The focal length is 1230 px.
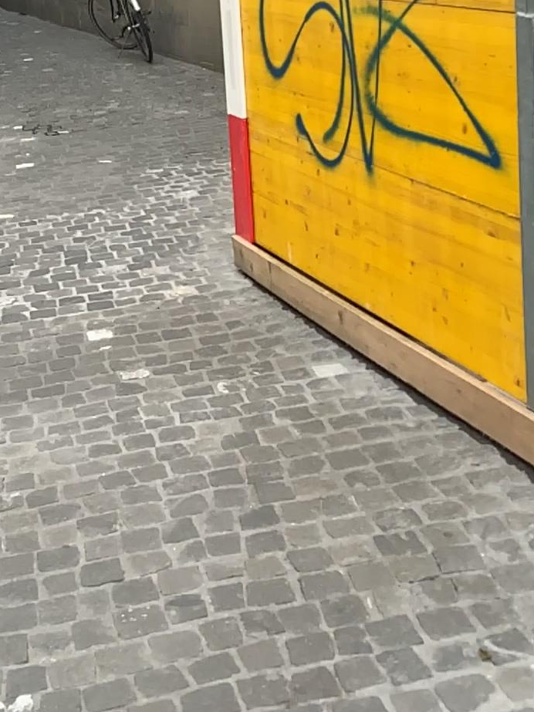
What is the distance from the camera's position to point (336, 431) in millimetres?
3503

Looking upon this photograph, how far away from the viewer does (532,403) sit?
319 cm

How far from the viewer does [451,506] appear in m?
3.06

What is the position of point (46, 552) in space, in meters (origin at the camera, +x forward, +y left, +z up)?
(2.99, 0.53, -0.48)

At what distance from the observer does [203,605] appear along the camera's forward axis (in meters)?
2.74

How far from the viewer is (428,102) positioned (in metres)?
3.33

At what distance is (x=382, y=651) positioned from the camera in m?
2.55

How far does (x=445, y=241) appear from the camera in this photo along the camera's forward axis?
3.41 metres

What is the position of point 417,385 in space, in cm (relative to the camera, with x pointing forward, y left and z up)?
(364, -43, -8)

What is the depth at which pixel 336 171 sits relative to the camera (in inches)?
157

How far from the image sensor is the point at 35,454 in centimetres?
350
